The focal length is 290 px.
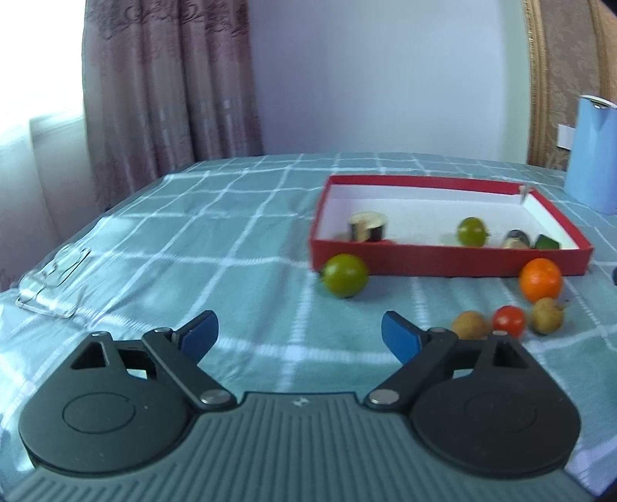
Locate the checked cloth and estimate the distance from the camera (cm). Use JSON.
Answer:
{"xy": [239, 247], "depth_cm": 30.5}

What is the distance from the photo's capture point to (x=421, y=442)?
0.146 feet

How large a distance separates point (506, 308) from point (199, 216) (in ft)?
1.25

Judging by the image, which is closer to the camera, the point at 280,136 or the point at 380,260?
the point at 380,260

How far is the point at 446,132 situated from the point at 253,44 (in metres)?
0.97

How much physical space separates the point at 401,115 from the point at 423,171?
70.5 cm

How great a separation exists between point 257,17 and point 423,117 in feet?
2.97

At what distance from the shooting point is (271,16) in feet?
3.35

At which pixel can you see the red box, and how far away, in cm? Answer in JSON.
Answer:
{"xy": [443, 263], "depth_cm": 22.5}

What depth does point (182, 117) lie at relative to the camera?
889 mm

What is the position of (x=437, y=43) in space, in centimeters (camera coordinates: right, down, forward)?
(54.1, -79.7, 83.7)

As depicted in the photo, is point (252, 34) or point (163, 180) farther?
point (252, 34)

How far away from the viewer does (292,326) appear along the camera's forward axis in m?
0.20

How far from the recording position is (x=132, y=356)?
3.19 inches

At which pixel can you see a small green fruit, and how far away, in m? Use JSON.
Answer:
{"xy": [471, 230], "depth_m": 0.249}

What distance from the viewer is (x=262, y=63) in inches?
45.84

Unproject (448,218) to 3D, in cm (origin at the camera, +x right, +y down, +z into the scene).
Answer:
(18.5, -3.3, 32.7)

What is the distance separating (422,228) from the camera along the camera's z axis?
0.31 m

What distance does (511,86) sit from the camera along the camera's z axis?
77.5 centimetres
